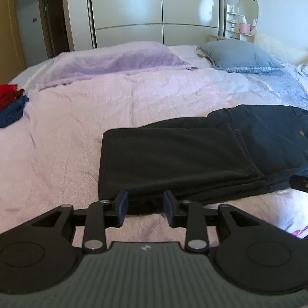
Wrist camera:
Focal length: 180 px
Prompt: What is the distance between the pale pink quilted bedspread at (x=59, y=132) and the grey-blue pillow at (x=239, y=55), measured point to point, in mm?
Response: Roughly 939 mm.

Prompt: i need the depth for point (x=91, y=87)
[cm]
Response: It's 63.3 cm away.

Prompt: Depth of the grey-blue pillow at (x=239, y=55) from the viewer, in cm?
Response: Somewhere near 77.3 cm.

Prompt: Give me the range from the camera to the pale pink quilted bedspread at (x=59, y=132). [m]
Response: It's about 0.385 m away.

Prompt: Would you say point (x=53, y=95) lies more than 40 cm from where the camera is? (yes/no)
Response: yes

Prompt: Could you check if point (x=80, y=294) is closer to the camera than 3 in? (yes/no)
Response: yes

